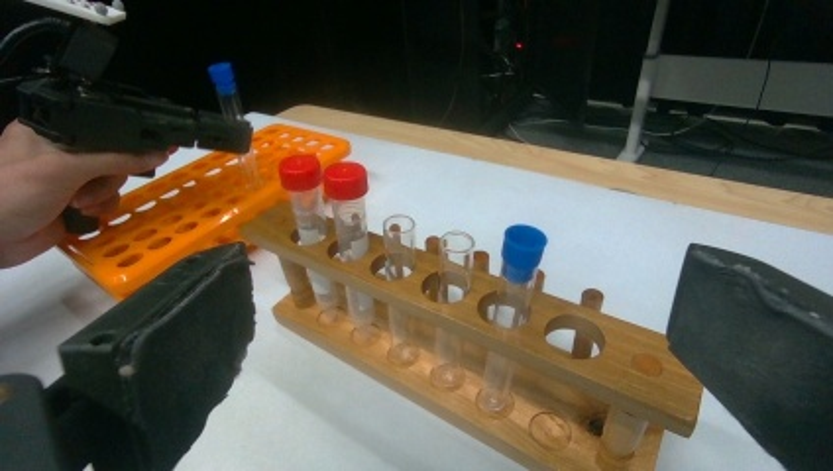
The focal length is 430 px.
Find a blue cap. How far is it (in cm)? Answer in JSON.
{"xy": [525, 240], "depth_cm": 16.2}
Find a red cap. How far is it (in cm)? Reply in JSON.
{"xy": [344, 173], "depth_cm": 19.8}
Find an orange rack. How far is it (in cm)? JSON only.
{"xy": [181, 216], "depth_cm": 34.7}
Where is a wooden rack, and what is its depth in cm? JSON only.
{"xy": [592, 440], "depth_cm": 20.3}
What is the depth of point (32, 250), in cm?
30.0
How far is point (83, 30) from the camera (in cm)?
25.9
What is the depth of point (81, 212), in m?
0.321
